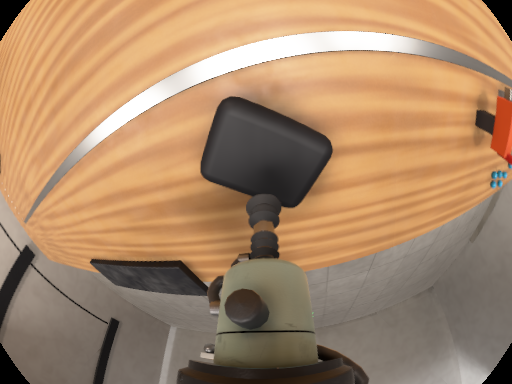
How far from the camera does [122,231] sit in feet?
1.005

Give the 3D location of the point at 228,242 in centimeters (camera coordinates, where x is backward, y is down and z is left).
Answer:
(-30.0, 8.8, 4.8)

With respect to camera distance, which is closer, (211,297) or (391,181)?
(211,297)

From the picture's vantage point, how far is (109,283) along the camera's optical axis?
2784mm

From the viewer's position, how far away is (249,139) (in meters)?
0.161

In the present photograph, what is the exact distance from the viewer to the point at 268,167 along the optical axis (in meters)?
0.177

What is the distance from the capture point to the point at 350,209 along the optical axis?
252mm

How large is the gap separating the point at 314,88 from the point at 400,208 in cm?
26.1

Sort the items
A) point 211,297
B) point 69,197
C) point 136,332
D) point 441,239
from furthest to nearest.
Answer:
point 136,332
point 441,239
point 69,197
point 211,297

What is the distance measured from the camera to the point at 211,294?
0.250 feet

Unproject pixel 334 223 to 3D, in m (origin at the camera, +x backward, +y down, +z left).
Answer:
(-0.269, 0.051, -0.128)

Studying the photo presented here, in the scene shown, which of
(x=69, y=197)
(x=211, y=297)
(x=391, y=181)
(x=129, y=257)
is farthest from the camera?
(x=129, y=257)

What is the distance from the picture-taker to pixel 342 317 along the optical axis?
10.724ft

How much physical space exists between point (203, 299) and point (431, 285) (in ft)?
20.922

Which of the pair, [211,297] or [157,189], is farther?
[157,189]

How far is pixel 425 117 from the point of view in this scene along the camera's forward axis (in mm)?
156

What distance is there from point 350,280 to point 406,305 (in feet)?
12.974

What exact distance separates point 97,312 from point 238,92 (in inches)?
210.29

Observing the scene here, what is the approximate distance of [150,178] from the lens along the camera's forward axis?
229mm

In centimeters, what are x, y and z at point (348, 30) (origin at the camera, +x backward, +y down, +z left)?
(-11.5, -17.1, -9.8)

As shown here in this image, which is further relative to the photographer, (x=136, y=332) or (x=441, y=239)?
(x=136, y=332)

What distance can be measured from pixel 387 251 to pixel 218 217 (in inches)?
86.94

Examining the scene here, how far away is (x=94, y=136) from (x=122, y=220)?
176 millimetres
